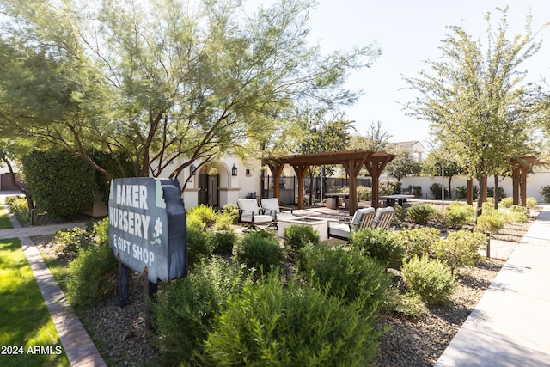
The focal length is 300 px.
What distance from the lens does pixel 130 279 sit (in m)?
4.31

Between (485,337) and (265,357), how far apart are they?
2.69 metres

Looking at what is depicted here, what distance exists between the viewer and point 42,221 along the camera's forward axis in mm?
10719

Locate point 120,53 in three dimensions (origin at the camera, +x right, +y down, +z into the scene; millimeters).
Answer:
(-2474, -2081, 4773)

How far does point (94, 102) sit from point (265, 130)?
2.99 m

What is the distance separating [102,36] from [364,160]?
951 centimetres

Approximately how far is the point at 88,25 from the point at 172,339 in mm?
5134

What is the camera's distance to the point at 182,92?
16.3 ft

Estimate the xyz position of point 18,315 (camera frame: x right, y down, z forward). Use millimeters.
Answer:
(-3073, 1586, 3566)

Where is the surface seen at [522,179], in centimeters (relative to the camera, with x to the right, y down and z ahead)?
(1391, -24, 1670)

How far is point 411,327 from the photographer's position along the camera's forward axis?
321 centimetres

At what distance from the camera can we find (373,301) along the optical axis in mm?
3092

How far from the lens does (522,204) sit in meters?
16.2

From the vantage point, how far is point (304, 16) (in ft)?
15.8

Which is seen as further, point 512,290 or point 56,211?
point 56,211

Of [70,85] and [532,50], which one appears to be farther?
[532,50]

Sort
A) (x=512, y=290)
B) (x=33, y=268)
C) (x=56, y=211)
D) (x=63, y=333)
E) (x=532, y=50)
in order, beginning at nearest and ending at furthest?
(x=63, y=333) → (x=512, y=290) → (x=33, y=268) → (x=532, y=50) → (x=56, y=211)

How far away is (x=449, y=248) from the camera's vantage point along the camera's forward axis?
488 cm

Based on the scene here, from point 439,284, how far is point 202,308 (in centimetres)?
299

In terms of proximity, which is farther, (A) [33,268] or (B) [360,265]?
(A) [33,268]

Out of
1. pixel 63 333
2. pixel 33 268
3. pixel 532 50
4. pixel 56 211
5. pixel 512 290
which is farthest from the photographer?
pixel 56 211

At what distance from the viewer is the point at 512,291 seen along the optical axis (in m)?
4.26

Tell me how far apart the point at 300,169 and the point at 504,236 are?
29.6ft
